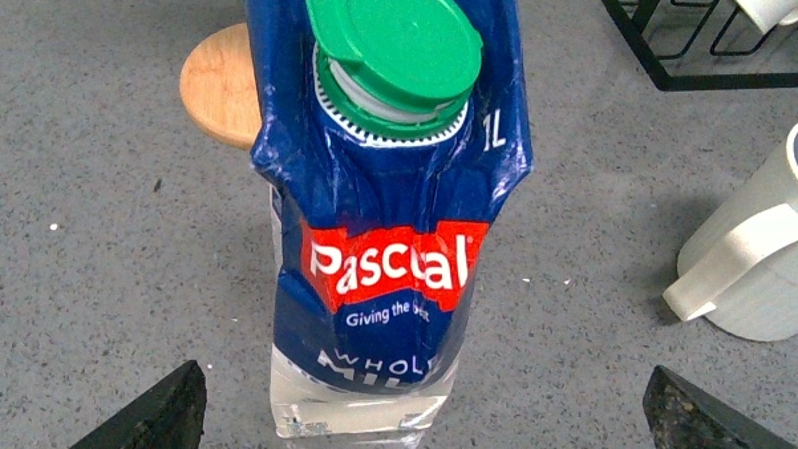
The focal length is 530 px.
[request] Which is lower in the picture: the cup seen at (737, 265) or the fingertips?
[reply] The fingertips are lower in the picture.
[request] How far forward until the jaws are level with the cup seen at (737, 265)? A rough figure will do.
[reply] Looks like 5 in.
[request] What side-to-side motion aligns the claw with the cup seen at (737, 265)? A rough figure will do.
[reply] I'd say 6 in right.
